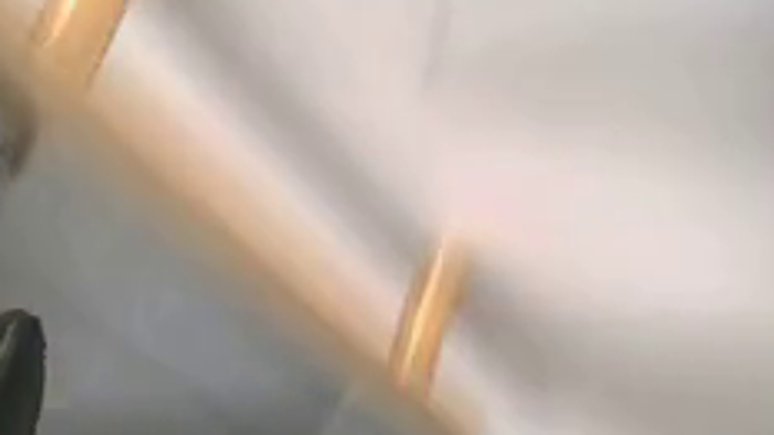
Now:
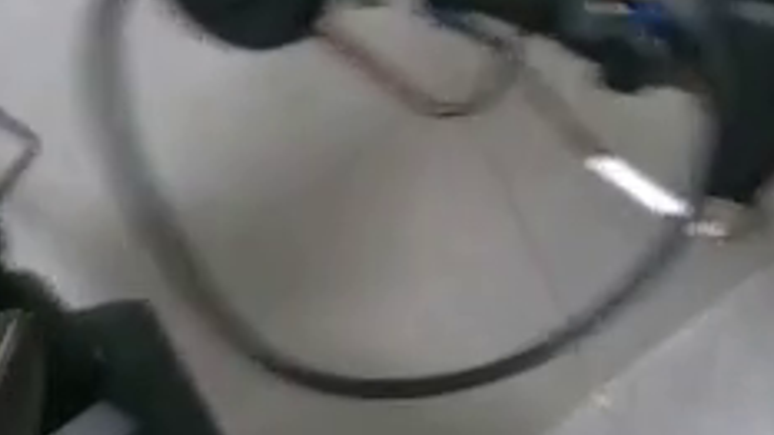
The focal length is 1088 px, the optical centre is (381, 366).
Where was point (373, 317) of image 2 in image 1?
[79, 400]
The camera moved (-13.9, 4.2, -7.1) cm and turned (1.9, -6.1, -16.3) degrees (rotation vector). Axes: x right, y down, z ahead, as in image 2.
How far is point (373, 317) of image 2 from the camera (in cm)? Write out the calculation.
Match in image 1: (79, 400)
Lens distortion: small
With the camera's turn undone = (79, 400) rotated by (-1.9, 6.1, 16.3) degrees = (197, 366)
Disparity in x = 197 − 373 = -176 px
Pixels from centre = 197 − 381 = -184 px
Depth = (focal length × move right − pixels from centre × move ahead) ÷ disparity = (1088 × (-13.9) − (-184) × (-7.1)) ÷ (-176) = (-15123.2 − 1306.4) ÷ (-176) = -16429.6 ÷ (-176) = 93.3 cm
